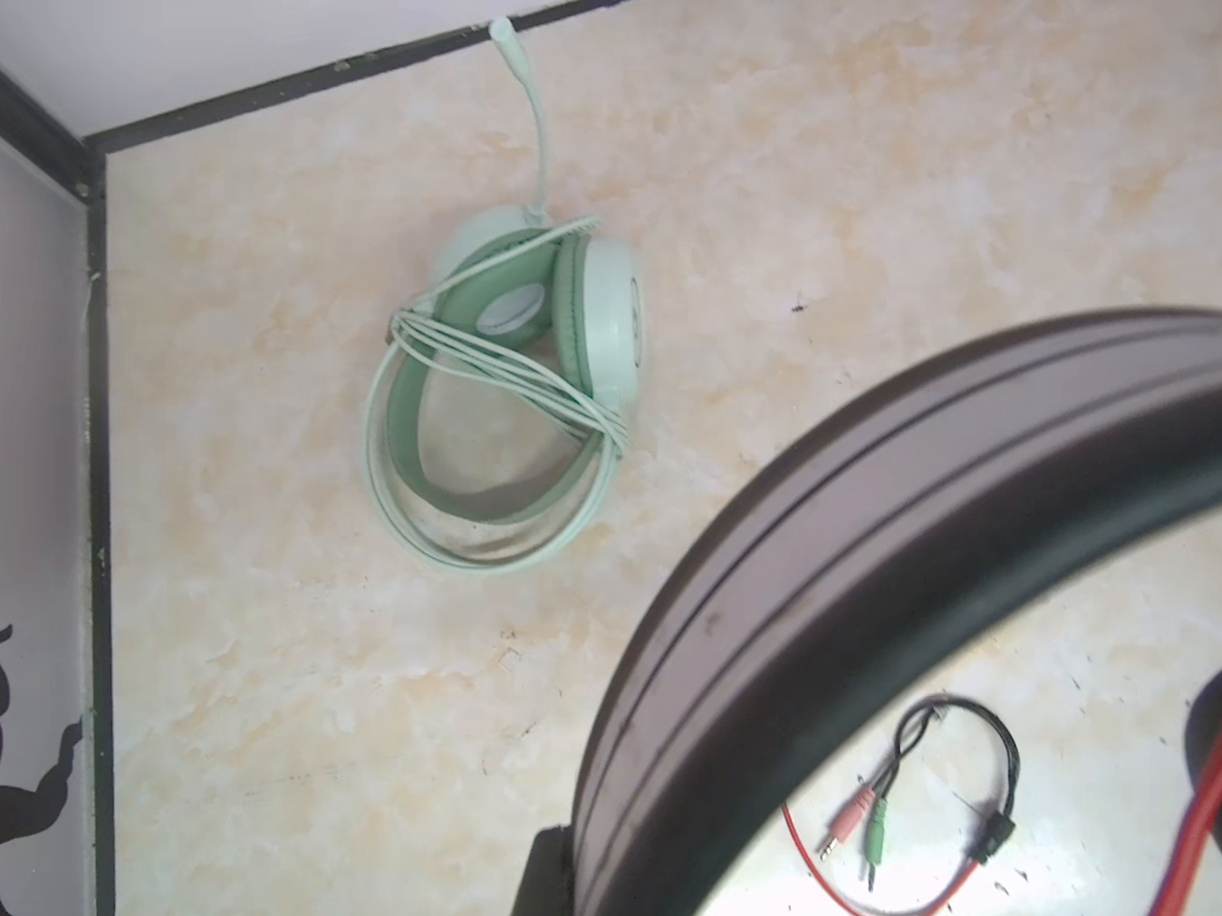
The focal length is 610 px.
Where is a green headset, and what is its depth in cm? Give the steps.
Pixel: (526, 277)
Edges: (432, 279), (642, 351)
Size in pixels = sqrt((642 - 432)**2 + (351 - 279)**2) = 222 px
Actual size ~ 13.2 cm
Distance from the camera = focal length * actual size / size in pixels = 610 * 13.2 / 222 = 36.3 cm
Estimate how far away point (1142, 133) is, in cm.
43.2
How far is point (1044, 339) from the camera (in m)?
0.07
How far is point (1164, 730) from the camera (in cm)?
35.5
